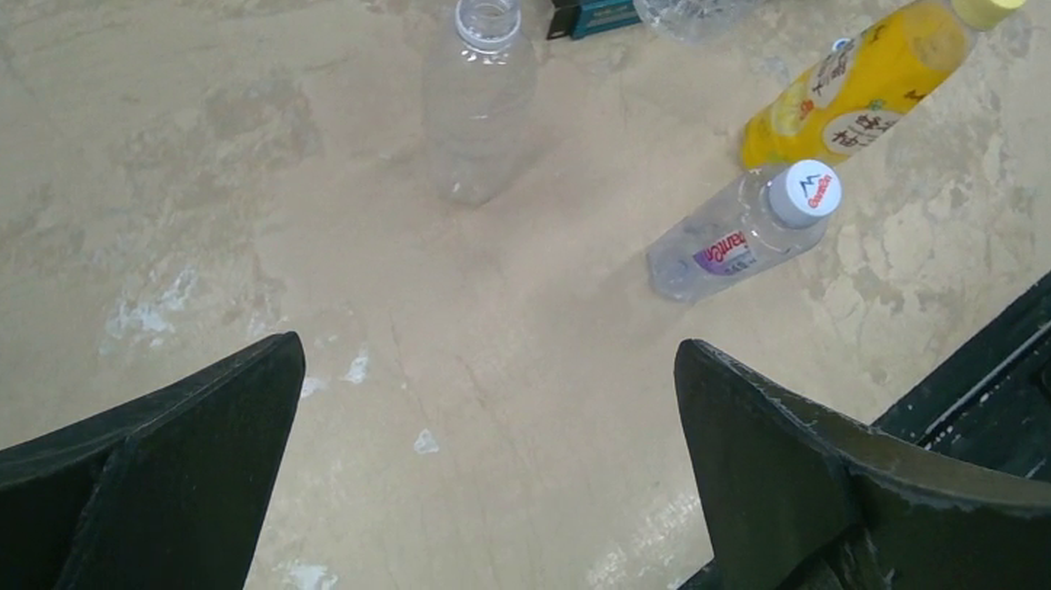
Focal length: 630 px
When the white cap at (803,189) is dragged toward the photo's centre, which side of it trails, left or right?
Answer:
Right
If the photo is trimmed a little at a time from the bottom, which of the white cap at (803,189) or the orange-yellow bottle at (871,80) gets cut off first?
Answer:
The white cap
